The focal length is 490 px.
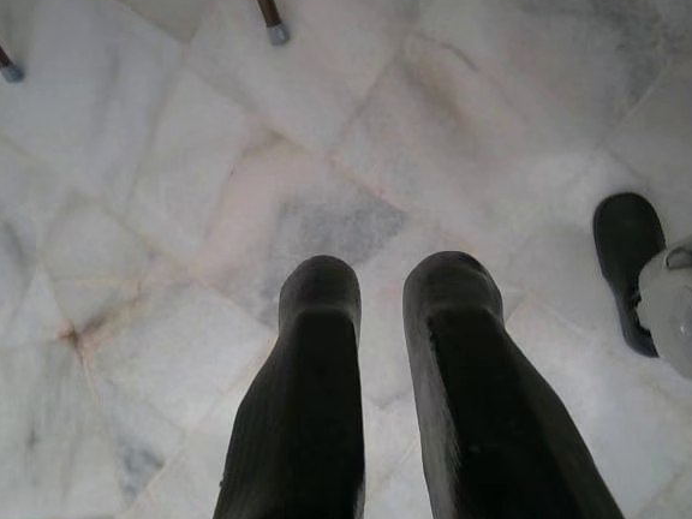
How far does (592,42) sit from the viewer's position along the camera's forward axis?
56.7cm

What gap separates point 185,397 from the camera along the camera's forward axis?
721 millimetres

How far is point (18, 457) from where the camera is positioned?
81.3 cm

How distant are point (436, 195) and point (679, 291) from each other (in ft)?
1.154

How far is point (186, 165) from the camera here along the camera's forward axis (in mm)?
697

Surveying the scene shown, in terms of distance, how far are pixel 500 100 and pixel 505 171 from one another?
0.281 feet

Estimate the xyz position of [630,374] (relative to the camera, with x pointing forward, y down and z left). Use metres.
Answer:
(0.582, 0.137, -0.340)

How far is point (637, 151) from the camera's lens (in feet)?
1.837

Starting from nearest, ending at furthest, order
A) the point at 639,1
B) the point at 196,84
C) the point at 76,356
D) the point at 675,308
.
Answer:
the point at 675,308
the point at 639,1
the point at 196,84
the point at 76,356

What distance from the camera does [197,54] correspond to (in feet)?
2.251

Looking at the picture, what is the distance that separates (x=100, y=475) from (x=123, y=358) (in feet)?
0.647

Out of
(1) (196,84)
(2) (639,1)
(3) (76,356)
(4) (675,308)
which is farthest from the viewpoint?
(3) (76,356)

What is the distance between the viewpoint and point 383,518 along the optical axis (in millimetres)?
669

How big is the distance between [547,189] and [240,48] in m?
0.444

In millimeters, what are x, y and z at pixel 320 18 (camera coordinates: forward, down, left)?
(641, -316, 34)

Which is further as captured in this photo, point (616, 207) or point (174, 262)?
point (174, 262)

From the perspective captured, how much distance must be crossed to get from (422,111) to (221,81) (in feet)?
0.925

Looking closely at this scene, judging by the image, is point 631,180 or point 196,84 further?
point 196,84

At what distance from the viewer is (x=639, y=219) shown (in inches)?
21.53

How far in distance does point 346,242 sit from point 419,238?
9.6 centimetres

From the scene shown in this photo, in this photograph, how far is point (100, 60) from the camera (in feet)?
2.399

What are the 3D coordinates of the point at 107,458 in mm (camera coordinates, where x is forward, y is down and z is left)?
(765, 312, 374)

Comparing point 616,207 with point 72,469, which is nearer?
point 616,207
